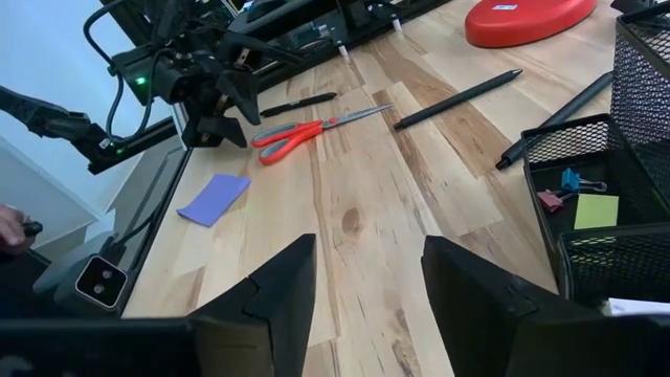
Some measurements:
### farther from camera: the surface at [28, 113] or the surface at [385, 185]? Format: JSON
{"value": "surface at [28, 113]"}

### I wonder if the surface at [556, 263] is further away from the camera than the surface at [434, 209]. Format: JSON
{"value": false}

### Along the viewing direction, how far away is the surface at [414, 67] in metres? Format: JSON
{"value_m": 0.474}

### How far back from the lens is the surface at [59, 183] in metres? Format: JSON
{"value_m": 2.331}

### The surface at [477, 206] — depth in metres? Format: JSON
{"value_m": 0.257}

